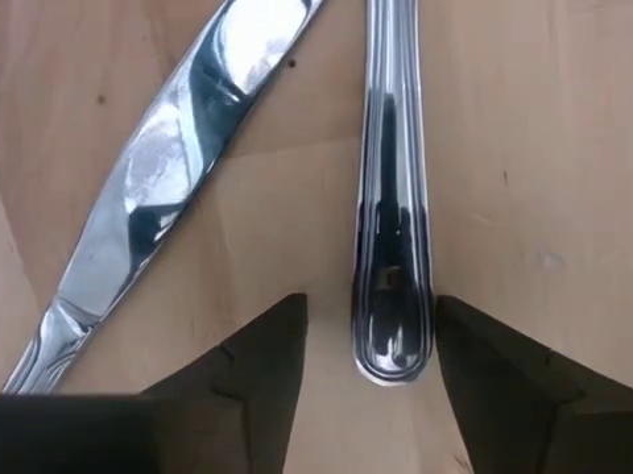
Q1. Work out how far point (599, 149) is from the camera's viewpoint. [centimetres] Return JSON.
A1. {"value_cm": 8.4}

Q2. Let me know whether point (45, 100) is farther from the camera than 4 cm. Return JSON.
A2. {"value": true}

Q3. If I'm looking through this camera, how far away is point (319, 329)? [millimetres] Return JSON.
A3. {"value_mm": 96}

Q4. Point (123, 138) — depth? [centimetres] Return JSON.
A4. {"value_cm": 8.7}

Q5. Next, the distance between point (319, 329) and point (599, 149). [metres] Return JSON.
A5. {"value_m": 0.070}

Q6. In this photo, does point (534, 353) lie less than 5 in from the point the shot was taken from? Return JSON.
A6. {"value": true}

